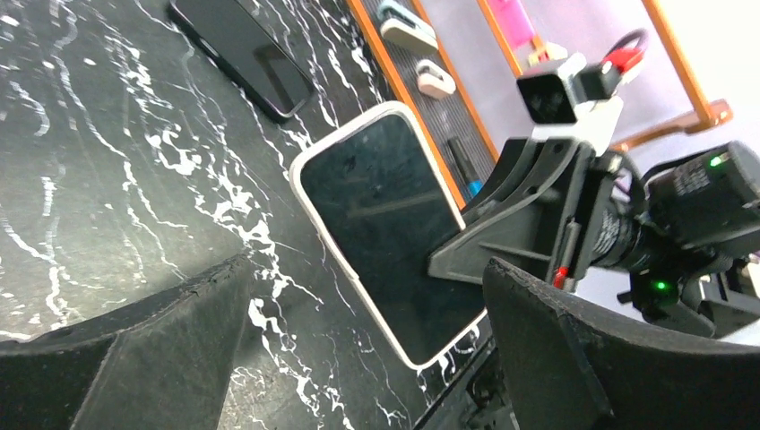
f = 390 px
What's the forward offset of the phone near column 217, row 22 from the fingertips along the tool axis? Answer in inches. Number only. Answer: 12.0
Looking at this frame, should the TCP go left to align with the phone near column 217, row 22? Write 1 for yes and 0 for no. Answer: 1
